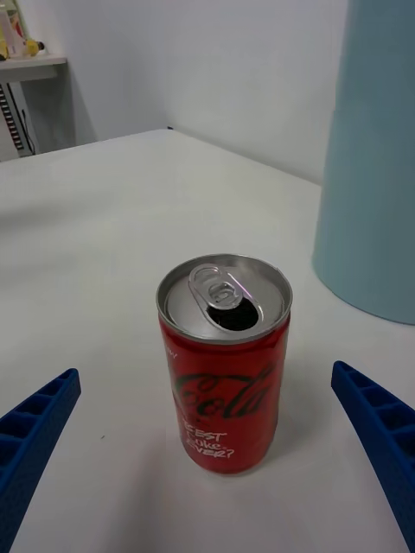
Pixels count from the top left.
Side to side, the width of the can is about 47 mm.
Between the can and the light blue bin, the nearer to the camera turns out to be the can.
